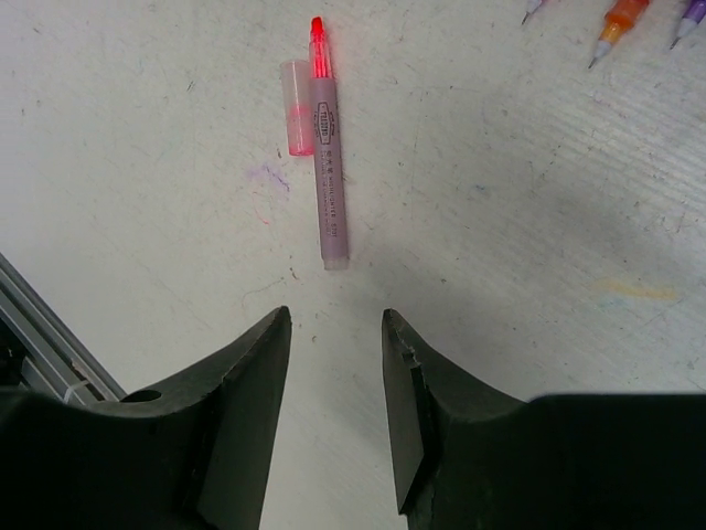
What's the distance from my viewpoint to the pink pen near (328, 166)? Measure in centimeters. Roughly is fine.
I'd say 18 centimeters.
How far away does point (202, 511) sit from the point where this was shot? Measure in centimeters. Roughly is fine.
It's 7 centimeters away.
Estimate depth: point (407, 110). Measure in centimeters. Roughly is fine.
17 centimeters from the camera.
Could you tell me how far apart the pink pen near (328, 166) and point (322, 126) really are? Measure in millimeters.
Estimated: 16 millimeters.
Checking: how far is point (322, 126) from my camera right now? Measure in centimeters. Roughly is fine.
18 centimeters or so.
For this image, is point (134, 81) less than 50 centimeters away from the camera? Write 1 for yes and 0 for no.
1
